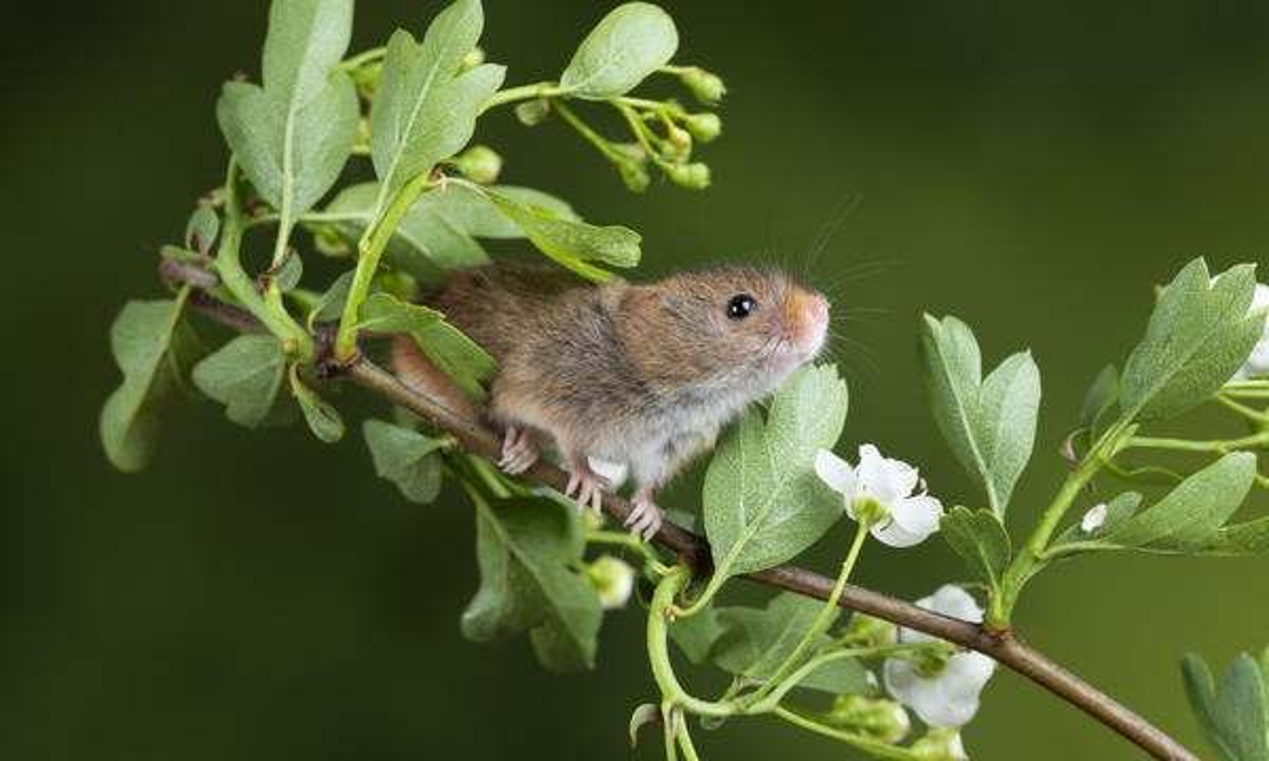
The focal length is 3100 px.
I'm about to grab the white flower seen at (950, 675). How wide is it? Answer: About 1.7 centimeters
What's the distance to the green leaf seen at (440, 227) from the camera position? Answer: About 39.7 centimeters
